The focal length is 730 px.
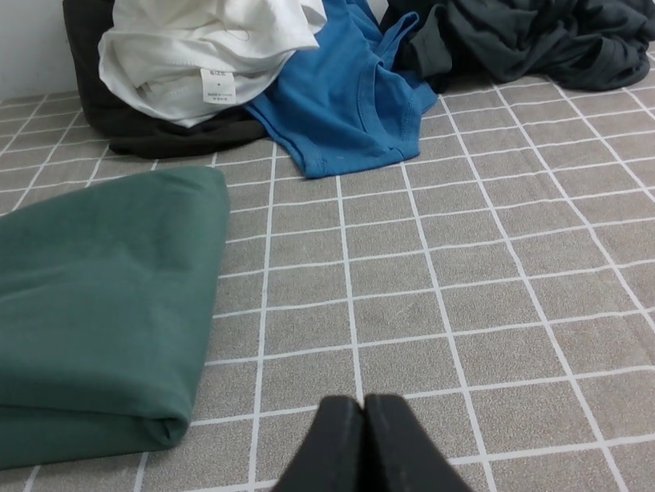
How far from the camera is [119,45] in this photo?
0.605m

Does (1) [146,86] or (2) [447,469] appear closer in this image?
(2) [447,469]

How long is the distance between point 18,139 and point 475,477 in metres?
0.544

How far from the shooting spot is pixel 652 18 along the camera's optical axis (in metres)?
0.638

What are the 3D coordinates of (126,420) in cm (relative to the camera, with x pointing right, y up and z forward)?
(-9.0, -7.8, 32.5)

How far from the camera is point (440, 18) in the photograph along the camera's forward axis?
1.978 ft

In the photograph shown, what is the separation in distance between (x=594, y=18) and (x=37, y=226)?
0.468 m

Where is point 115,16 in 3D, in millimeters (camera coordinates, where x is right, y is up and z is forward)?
(-181, 195, 628)

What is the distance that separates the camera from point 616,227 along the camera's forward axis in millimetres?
445

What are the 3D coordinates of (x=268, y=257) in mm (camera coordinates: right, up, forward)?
(-38, -7, 464)

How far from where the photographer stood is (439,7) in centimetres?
59.9

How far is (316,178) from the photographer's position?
543 mm

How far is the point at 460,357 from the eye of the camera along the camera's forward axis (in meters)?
0.365

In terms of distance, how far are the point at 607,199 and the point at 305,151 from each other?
22.7 cm

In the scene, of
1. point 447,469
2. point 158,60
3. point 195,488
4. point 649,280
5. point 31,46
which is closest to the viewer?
point 447,469

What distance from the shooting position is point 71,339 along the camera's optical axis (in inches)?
13.54

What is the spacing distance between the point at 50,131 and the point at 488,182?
1.352 feet

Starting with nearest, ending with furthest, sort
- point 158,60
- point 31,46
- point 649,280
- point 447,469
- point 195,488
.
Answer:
point 447,469 < point 195,488 < point 649,280 < point 158,60 < point 31,46

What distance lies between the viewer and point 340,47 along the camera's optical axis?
2.026 ft

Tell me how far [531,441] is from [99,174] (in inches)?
16.40

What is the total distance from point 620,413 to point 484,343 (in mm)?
74
